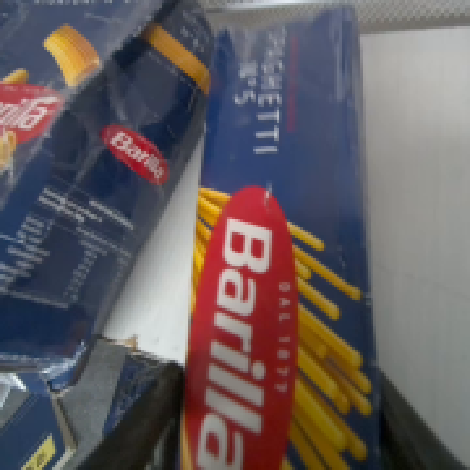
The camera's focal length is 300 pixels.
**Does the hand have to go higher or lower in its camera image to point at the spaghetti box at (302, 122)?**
up

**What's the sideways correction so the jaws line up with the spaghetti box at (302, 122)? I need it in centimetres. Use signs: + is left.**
-1.1

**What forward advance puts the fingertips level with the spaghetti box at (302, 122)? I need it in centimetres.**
3.0

